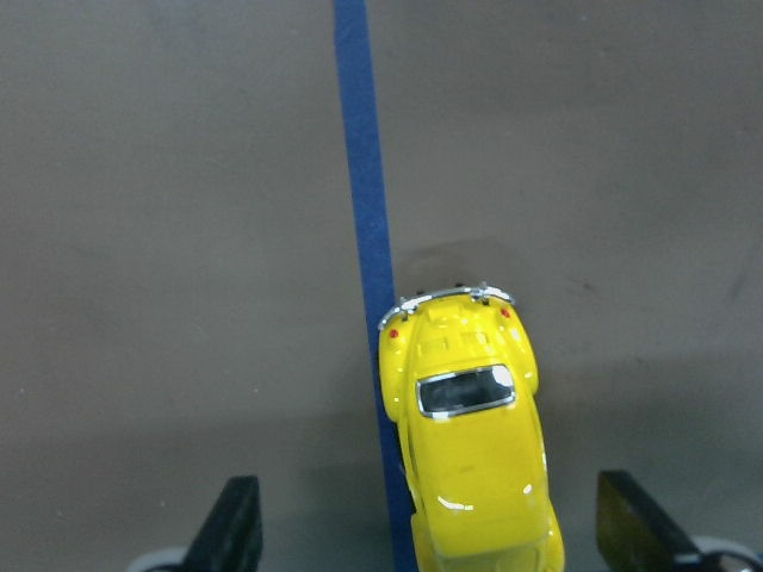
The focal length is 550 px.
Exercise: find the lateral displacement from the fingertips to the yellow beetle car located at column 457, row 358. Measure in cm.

It comes to 0.8 cm right.

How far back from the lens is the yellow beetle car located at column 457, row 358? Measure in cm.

About 15.2 cm from the camera.

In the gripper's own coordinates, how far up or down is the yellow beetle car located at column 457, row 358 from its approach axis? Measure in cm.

About 4.0 cm up.

